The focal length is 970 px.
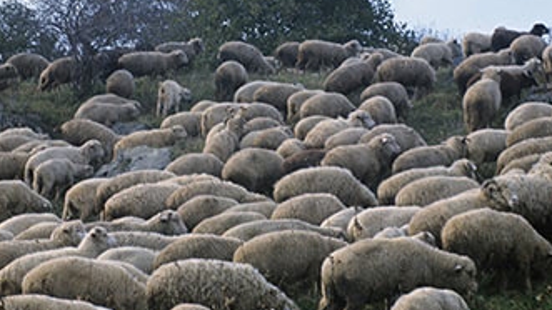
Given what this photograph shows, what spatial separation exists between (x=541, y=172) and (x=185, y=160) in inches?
245

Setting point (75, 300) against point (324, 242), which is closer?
point (75, 300)

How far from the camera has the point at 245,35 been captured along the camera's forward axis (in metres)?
30.7

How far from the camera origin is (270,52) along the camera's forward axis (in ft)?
98.4

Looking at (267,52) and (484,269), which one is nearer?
(484,269)

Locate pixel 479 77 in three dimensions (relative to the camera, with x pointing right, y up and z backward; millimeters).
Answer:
(3869, 1481, -18650)

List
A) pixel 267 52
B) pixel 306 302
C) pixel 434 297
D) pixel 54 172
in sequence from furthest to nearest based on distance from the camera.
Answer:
1. pixel 267 52
2. pixel 54 172
3. pixel 306 302
4. pixel 434 297

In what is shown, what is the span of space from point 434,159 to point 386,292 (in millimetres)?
5970

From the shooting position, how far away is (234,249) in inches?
366

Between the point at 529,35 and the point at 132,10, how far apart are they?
10.3 metres

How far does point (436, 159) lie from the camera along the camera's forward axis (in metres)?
14.0

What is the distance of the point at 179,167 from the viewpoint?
592 inches

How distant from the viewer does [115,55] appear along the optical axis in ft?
79.8

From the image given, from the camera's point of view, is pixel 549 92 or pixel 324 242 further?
pixel 549 92

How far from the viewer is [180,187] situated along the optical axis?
504 inches

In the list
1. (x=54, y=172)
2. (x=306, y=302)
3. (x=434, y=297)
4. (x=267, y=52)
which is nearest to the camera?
(x=434, y=297)

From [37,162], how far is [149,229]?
572cm

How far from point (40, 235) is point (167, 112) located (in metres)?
10.2

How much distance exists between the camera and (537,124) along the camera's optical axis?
45.9ft

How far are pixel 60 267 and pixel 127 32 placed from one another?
1835 centimetres

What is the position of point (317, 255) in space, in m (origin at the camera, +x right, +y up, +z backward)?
(0.39, -0.94, -9.15)

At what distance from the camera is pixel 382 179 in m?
14.6

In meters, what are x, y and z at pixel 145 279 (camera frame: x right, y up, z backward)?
(-1.14, -1.09, -8.53)
